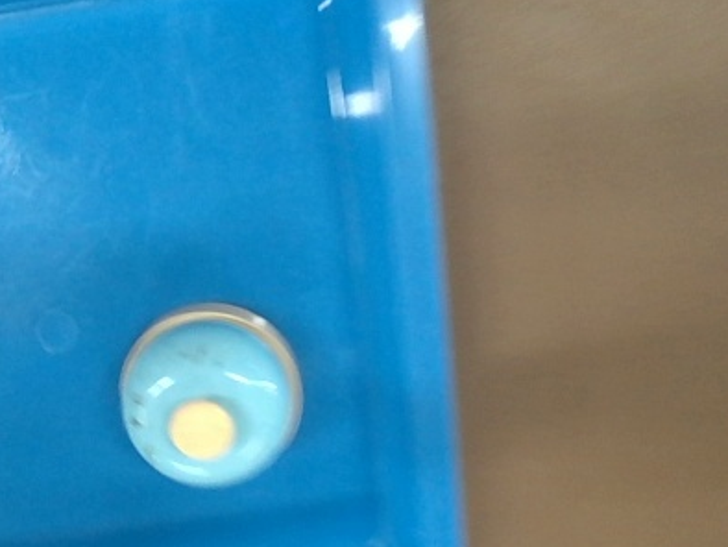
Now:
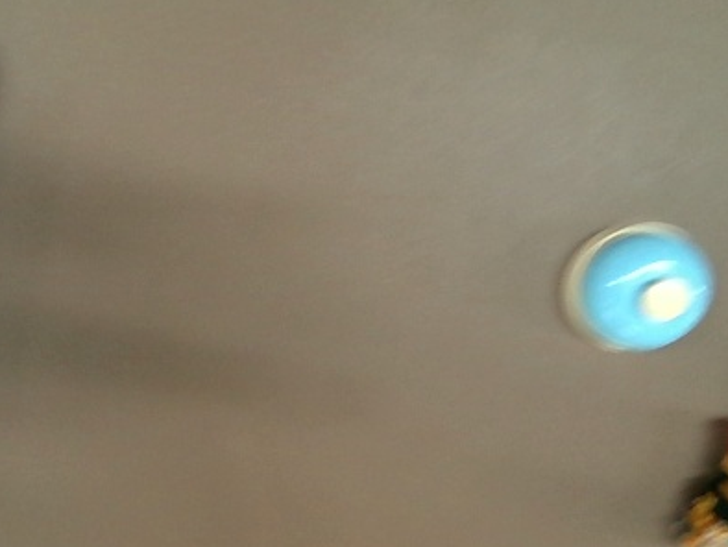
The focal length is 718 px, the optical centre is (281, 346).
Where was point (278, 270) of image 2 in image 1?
out of view
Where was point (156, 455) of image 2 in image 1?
out of view
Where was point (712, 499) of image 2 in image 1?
out of view
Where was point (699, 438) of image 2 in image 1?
out of view
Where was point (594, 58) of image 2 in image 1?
out of view
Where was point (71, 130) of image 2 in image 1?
out of view
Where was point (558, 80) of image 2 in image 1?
out of view
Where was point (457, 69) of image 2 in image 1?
out of view
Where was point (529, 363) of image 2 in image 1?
out of view
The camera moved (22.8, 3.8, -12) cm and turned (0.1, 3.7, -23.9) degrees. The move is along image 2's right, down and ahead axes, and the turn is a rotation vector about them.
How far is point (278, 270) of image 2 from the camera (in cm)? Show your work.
In image 1: out of view, so can't triangulate
Estimated depth ≈ 37.6 cm
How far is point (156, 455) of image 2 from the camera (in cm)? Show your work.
In image 1: out of view, so can't triangulate
Estimated depth ≈ 40.7 cm
